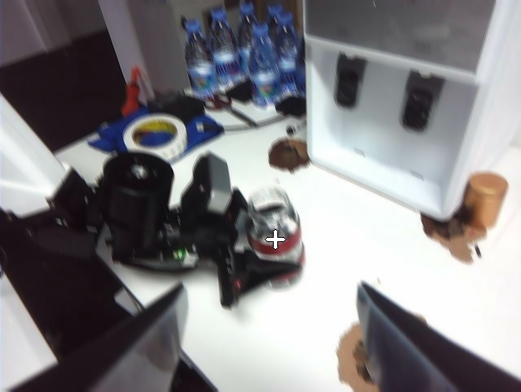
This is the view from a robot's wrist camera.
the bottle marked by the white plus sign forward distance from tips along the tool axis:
25.9 cm
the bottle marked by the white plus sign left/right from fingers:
1.5 cm to the right
